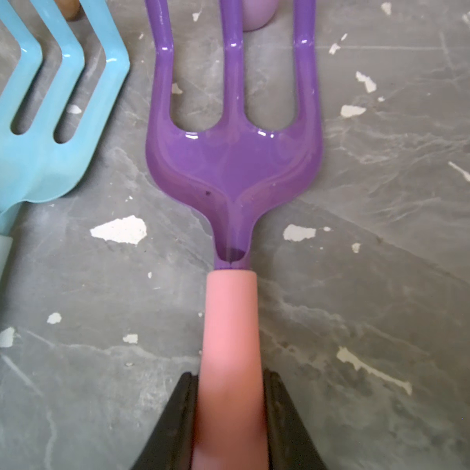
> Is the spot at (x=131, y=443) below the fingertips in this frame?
yes
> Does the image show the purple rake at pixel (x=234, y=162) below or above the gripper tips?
above
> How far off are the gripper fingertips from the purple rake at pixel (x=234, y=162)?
about 7.9cm
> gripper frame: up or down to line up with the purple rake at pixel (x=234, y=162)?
up
